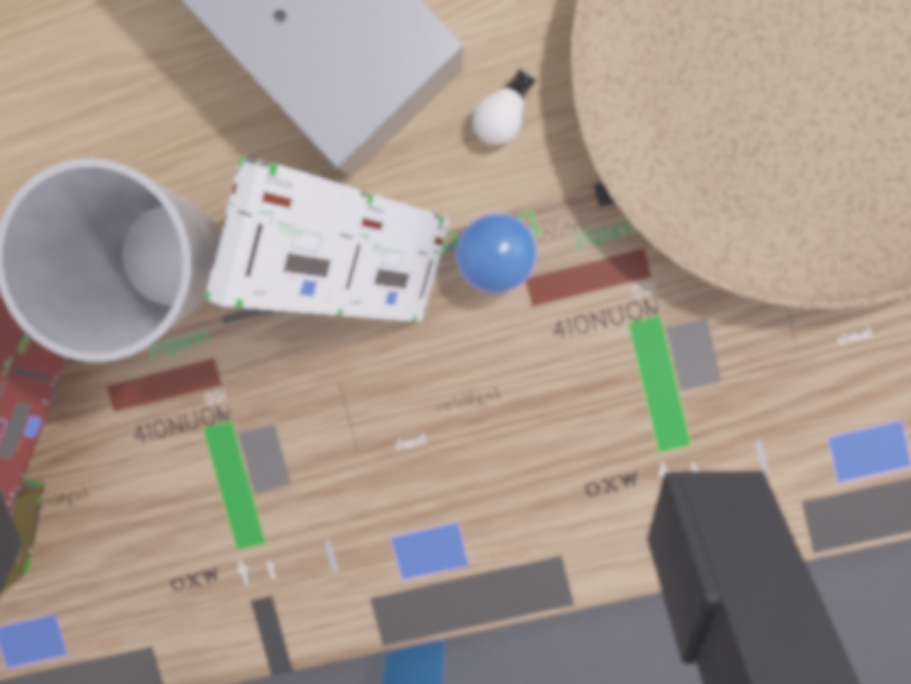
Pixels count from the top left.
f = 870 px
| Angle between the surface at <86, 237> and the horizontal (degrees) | 83° |
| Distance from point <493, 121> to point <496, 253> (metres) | 0.066 m |
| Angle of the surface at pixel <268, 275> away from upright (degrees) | 27° |
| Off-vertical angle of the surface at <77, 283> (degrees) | 7° |
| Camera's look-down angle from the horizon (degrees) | 83° |
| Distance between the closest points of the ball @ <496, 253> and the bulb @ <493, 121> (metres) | 0.035 m |
